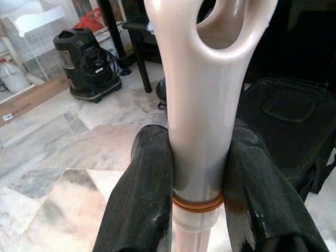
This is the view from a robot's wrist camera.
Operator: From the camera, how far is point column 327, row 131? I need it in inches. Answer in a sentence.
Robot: In this image, the depth of point column 327, row 131 is roughly 31.6 in.
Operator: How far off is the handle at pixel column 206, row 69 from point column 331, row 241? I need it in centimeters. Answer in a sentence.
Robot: As the crow flies, point column 331, row 241 to the handle at pixel column 206, row 69 is 95.1 cm.
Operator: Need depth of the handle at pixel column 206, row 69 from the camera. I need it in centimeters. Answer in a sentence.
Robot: Along the camera's viewing axis, the handle at pixel column 206, row 69 is 6.1 cm out.
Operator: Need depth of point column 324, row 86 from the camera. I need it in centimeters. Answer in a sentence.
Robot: In camera coordinates, point column 324, row 86 has a depth of 100.0 cm.
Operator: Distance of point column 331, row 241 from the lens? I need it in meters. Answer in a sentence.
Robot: The distance between the lens and point column 331, row 241 is 0.762 m.
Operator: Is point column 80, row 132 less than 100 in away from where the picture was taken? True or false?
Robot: true
